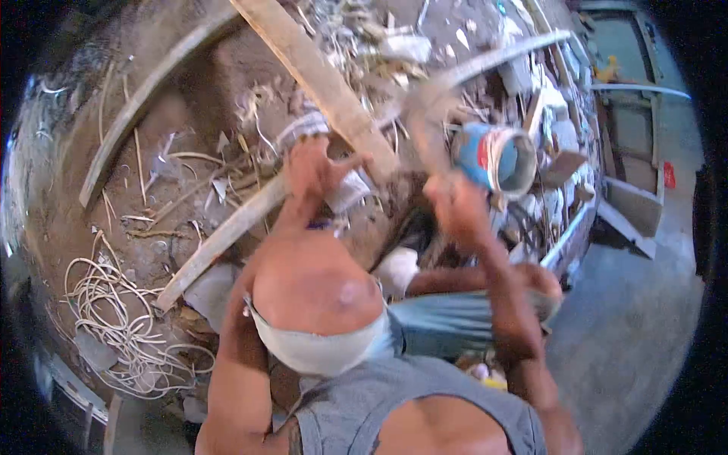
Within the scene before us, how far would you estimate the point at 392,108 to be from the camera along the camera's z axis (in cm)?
55.3

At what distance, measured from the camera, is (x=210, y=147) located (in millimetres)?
442

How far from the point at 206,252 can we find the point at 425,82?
0.69 metres

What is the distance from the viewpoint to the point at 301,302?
0.15m

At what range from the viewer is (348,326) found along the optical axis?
0.16 metres

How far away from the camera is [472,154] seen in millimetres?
535

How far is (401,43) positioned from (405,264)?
595 millimetres

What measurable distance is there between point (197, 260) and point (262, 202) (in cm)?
20.2

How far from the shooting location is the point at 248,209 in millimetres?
428

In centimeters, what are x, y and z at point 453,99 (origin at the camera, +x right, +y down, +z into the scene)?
(28.7, -36.4, 57.5)

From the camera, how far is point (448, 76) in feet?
1.74

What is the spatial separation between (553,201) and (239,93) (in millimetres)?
1270

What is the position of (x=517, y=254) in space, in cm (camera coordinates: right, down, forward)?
(66.3, 12.8, 77.8)

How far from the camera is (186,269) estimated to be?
421 millimetres

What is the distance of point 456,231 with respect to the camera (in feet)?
1.06

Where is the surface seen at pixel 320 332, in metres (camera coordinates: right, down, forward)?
(-0.026, 0.079, 0.154)
